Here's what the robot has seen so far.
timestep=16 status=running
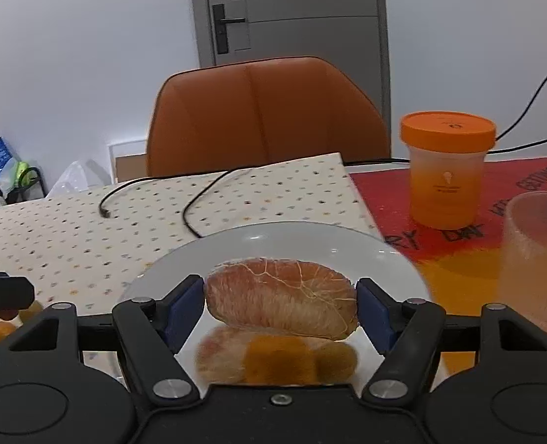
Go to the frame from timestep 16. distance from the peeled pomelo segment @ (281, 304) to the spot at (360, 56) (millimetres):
1662
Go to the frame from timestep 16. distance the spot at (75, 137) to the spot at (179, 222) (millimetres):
1573
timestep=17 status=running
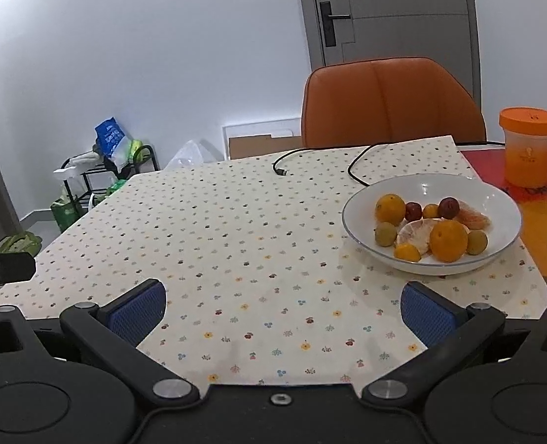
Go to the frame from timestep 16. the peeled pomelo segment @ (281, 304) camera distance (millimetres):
125
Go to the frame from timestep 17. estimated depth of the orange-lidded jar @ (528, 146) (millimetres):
420
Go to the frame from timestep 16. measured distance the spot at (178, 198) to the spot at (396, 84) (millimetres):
1367
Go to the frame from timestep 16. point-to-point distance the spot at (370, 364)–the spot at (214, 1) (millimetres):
1618
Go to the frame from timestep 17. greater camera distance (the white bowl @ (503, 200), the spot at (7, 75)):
spot at (7, 75)
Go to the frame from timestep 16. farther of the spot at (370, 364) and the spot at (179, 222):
spot at (179, 222)
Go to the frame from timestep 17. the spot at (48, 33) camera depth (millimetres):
1802
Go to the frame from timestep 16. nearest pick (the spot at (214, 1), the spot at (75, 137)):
spot at (214, 1)
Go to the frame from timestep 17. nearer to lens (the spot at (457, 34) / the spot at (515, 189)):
spot at (515, 189)
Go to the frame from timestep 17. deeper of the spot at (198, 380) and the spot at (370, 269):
spot at (370, 269)
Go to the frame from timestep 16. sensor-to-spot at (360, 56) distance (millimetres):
1535
